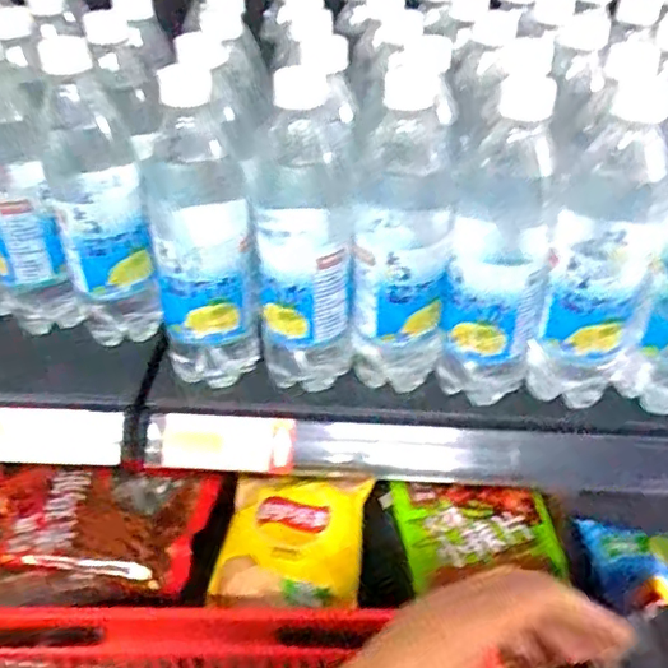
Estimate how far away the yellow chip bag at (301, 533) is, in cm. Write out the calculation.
Edges: (207, 603), (375, 481)
Real size ≈ 22.8 cm
Size in the image = √((375 - 207)² + (603 - 481)²) = 208 px
Focal length ≈ 710 px
Distance from the camera = focal length × real size / size in the image = 710 × 22.8 / 208 = 77.8 cm
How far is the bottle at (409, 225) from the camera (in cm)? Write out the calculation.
Edges: (407, 61), (399, 392)
Real size ≈ 23.3 cm
Size in the image = √((407 - 399)² + (392 - 61)²) = 331 px
Distance from the camera = focal length × real size / size in the image = 710 × 23.3 / 331 = 50.0 cm
